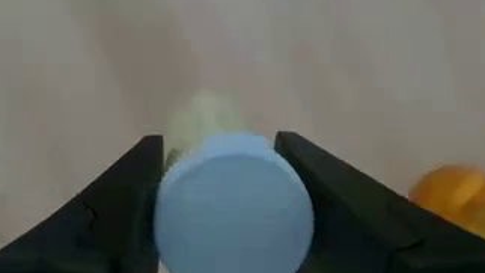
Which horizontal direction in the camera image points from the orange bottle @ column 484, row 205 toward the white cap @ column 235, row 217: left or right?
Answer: Left.
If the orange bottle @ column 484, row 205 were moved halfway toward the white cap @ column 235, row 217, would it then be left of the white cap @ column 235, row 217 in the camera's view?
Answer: No.
